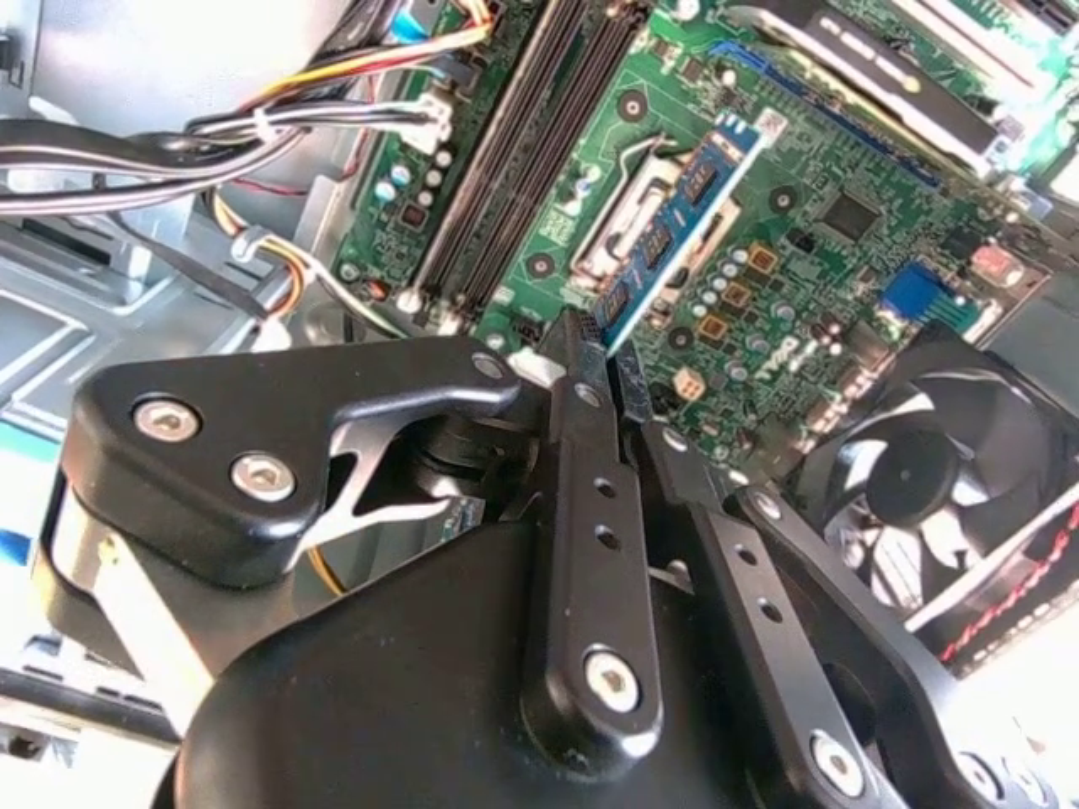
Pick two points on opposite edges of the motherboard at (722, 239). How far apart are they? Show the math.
Actual size ≈ 27.1 cm
Opposite edges: (346, 239), (1059, 239)
Size in the image = 1059 − 346 = 713 px
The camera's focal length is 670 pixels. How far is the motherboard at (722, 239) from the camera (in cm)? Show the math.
Distance = focal length × actual size ÷ size in the image = 670 × 27.1 ÷ 713 = 25.5 cm
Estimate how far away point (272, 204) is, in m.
0.294
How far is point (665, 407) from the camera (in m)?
0.332
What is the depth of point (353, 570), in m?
0.314
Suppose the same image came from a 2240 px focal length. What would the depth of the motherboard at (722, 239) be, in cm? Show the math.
Distance = focal length × actual size ÷ size in the image = 2240 × 27.1 ÷ 713 = 85.1 cm
